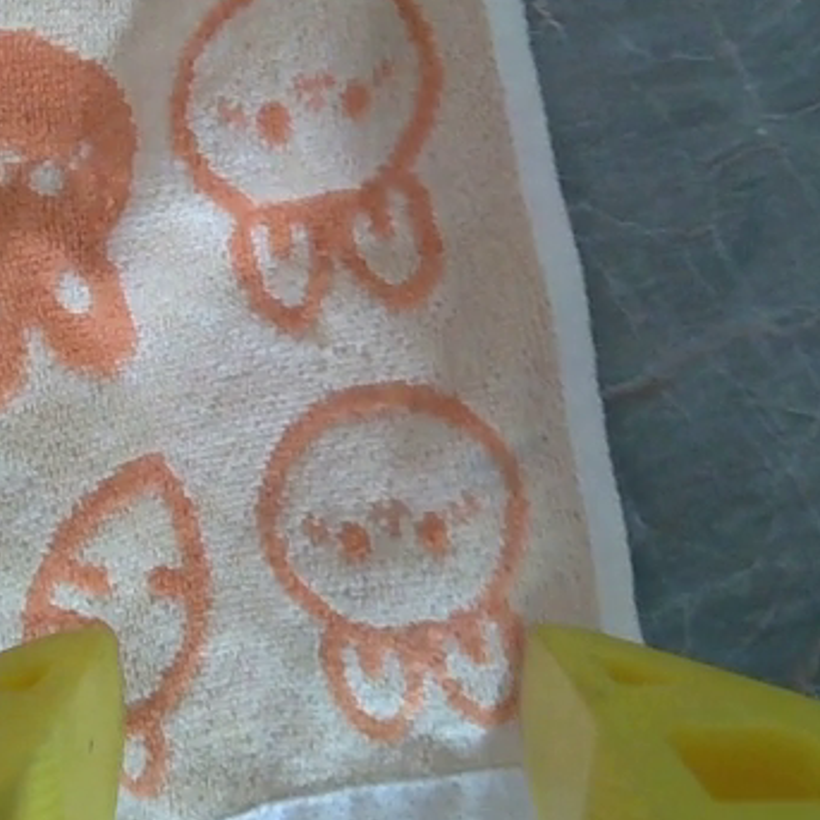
**Question:** Distance the end effector must still advance to draw level with the towel at pixel <144, 283>?
**Answer:** approximately 8.8cm

**Question:** How far do I need to slide sideways to line up with the towel at pixel <144, 283>?
**Answer:** left by 3.2cm

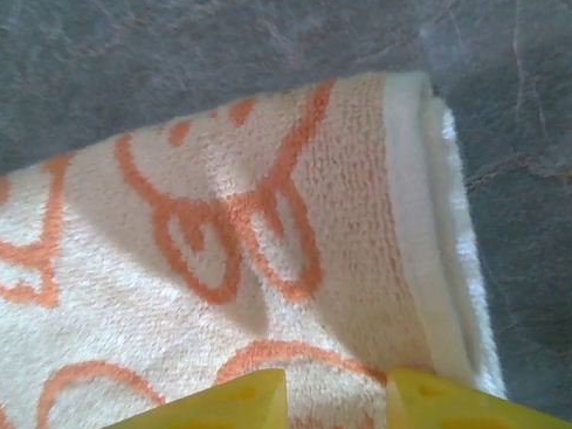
**Question:** Distance the end effector must still advance to draw level with the flat towel at pixel <190, 256>?
**Answer:** approximately 2.5cm

**Question:** How far do I need to slide sideways to line up with the flat towel at pixel <190, 256>?
**Answer:** left by 3.5cm

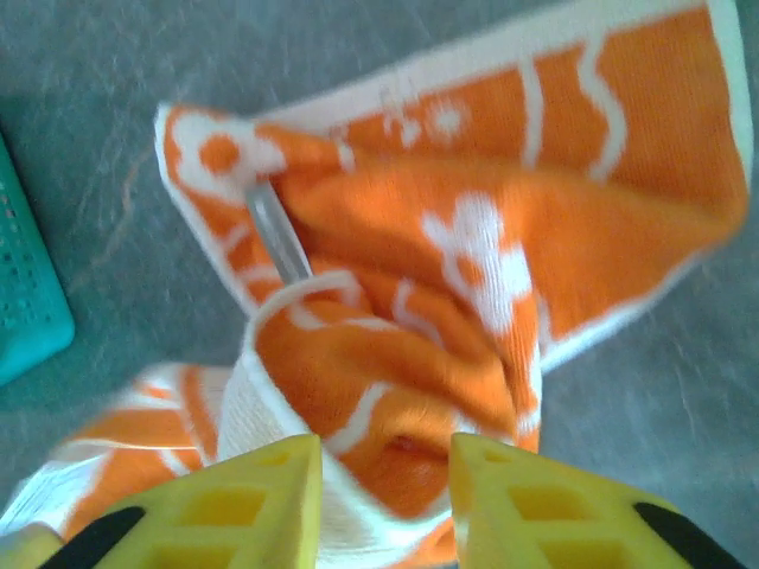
**Question:** Distance the end effector must still advance to draw level with the towel at pixel <474, 249>?
**Answer:** approximately 8.2cm

**Question:** How far do I need to slide sideways to line up with the towel at pixel <474, 249>?
**Answer:** right by 3.1cm

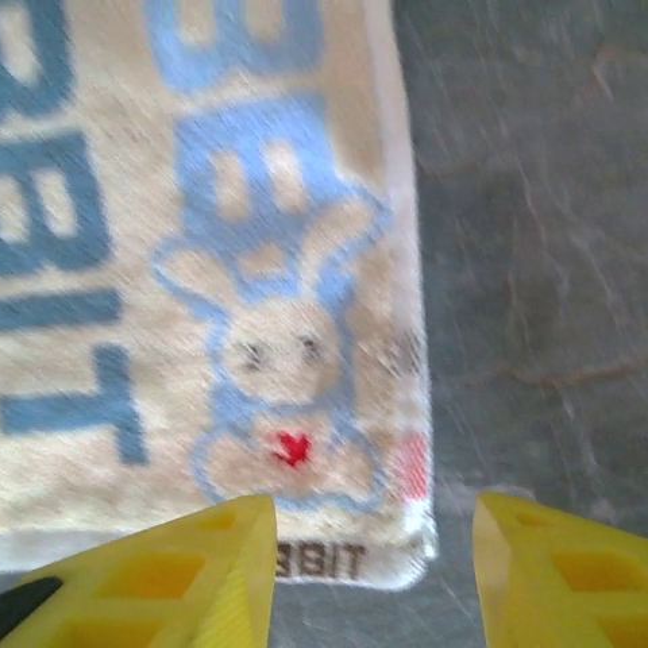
**Question:** Distance the end effector must still advance to draw level with the blue bunny at pixel <280, 366>?
**Answer:** approximately 4.5cm

**Question:** How far do I need to slide sideways to line up with the blue bunny at pixel <280, 366>?
**Answer:** left by 2.4cm

